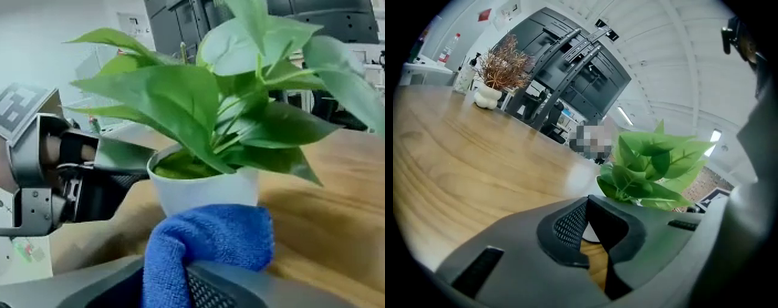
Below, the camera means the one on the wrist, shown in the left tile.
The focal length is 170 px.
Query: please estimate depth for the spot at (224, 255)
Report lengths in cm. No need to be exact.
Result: Approximately 10 cm.
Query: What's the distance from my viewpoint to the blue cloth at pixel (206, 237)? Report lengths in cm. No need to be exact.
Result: 10 cm from the camera.
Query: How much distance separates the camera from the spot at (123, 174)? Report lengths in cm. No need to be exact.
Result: Its depth is about 15 cm.
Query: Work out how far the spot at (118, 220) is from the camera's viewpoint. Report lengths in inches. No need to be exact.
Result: The camera is 8 in from the spot at (118, 220).
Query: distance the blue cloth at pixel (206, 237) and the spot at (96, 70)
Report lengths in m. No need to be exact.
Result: 1.85 m
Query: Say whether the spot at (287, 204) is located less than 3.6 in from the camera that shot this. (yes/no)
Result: No
